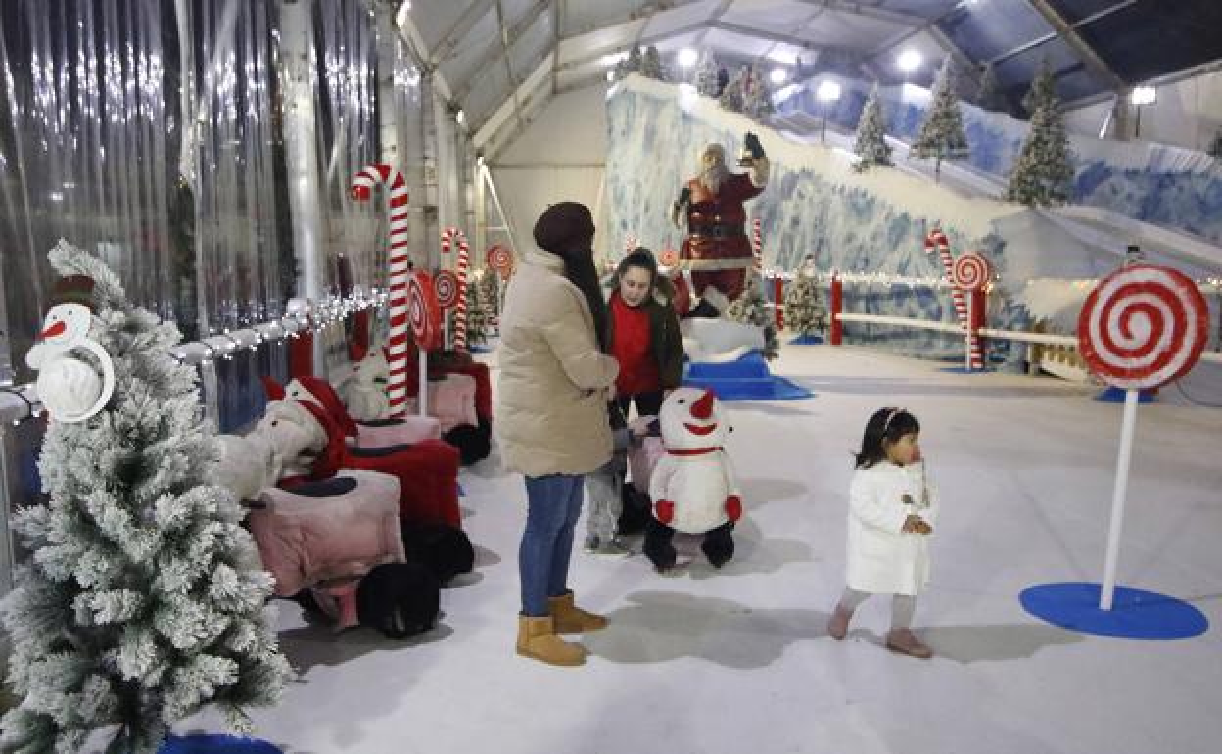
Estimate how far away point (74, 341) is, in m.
1.77
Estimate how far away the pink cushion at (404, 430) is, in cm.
384.0
